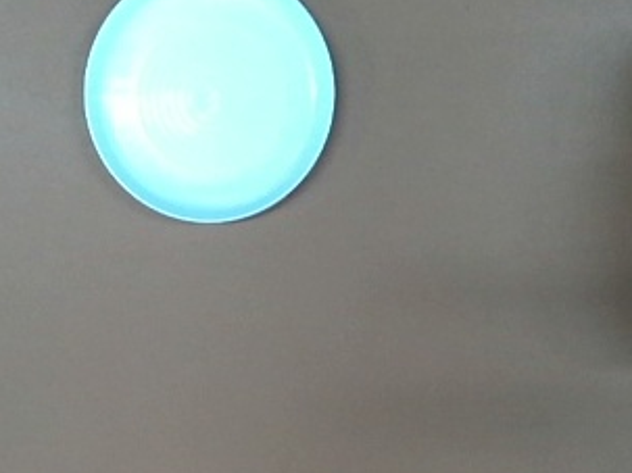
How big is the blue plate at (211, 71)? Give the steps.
Real size ≈ 18.6 cm
Edges: (119, 182), (299, 2)
Apparent size = √((299 − 119)² + (182 − 2)²) = 255 px
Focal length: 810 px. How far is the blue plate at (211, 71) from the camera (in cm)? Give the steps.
Depth = focal length × real size / apparent size = 810 × 18.6 / 255 = 59.1 cm
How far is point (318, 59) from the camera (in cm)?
58.9
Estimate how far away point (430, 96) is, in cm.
60.6
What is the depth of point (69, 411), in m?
0.669
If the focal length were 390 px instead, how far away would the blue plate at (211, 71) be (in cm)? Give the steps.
Depth = focal length × real size / apparent size = 390 × 18.6 / 255 = 28.4 cm
